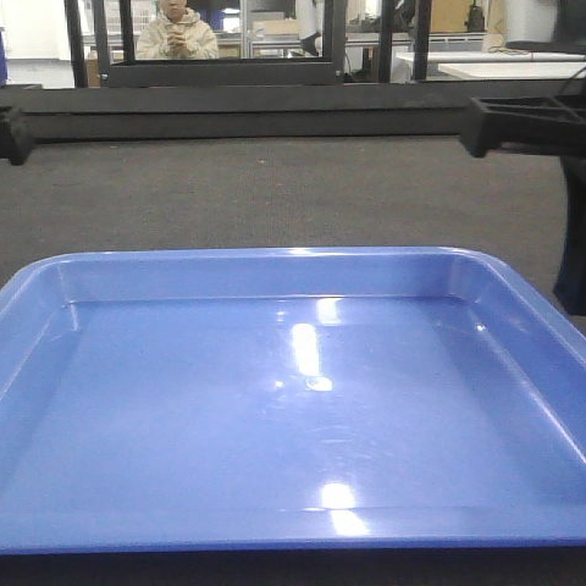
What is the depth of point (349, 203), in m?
0.650
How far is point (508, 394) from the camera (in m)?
0.318
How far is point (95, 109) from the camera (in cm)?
98.4
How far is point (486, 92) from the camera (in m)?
0.941
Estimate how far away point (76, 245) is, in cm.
54.9
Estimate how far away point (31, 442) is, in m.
0.289
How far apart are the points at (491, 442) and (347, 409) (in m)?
0.069
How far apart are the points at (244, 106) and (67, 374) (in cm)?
71.8
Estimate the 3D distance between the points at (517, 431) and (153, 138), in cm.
82.4
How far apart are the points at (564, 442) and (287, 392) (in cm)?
13.5
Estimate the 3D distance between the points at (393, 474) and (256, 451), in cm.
6.2
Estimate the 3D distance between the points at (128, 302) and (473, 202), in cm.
41.3
